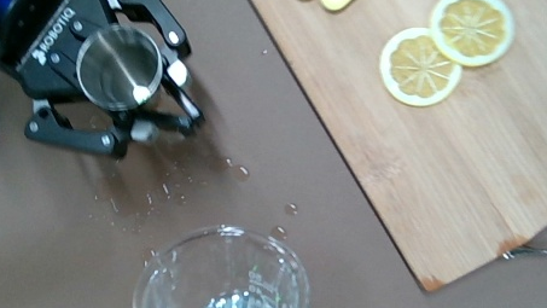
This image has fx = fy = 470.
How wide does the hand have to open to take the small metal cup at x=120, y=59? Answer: 0.044 metres
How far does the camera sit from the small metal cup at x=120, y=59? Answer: 0.251 metres
